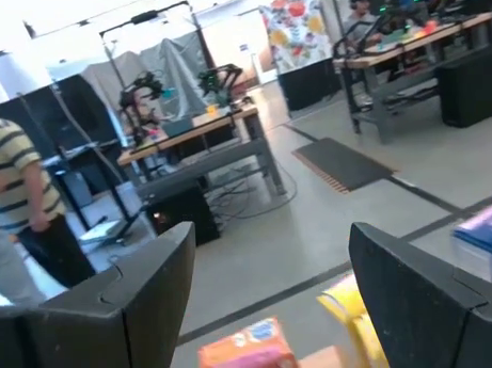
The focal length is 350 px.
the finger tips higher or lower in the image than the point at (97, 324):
Higher.
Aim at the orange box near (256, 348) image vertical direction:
Down.
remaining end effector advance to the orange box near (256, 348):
0.11 m.
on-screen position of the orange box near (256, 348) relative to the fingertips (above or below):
Below.
